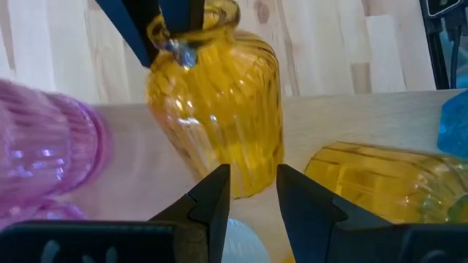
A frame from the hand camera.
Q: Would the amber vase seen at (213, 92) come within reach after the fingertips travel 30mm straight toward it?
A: No.
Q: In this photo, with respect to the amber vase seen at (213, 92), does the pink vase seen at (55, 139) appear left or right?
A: Left.
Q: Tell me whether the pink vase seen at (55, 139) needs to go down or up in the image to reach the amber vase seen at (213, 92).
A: Up.
